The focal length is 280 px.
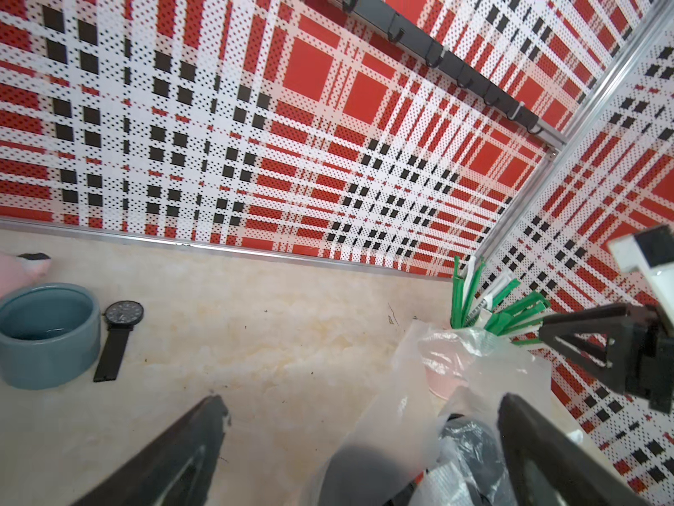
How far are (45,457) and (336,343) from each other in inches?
13.68

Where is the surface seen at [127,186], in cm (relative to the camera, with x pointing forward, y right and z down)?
(51.8, -35.7, -10.7)

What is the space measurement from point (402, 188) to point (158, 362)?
0.565 m

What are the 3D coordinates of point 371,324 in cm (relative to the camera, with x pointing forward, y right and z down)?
(57.5, 7.3, 13.7)

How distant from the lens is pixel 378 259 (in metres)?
0.805

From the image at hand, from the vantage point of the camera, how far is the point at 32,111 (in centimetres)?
42.2

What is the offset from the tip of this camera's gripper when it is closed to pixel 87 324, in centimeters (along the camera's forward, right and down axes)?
(21.3, -25.7, 1.7)

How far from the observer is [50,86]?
0.411m

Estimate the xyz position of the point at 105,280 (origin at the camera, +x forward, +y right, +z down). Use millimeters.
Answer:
(440, -332, 37)

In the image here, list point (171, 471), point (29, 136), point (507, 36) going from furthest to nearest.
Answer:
1. point (507, 36)
2. point (29, 136)
3. point (171, 471)

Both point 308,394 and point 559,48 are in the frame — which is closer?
point 308,394

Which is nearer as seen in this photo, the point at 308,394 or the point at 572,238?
the point at 308,394

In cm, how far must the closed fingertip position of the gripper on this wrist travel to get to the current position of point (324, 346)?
40.9

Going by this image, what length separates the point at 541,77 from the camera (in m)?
0.582

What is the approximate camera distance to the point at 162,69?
0.430 meters

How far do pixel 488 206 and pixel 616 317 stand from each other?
585 mm

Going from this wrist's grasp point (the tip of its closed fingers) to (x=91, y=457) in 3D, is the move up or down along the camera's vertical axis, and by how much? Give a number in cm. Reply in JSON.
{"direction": "down", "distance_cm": 13.2}

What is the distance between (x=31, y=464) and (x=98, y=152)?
15.43 inches

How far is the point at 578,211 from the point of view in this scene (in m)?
0.664

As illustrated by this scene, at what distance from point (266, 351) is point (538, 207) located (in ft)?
2.582

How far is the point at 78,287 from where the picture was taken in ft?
1.095

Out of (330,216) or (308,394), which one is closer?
(308,394)

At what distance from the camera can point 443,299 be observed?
2.484 feet

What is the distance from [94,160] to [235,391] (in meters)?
0.406

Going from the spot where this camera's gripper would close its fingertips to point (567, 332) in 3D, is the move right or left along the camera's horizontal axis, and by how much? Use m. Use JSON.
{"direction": "right", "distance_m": 0.246}

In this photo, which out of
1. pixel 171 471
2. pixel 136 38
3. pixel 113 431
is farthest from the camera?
pixel 136 38

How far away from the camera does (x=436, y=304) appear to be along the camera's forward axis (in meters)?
0.728
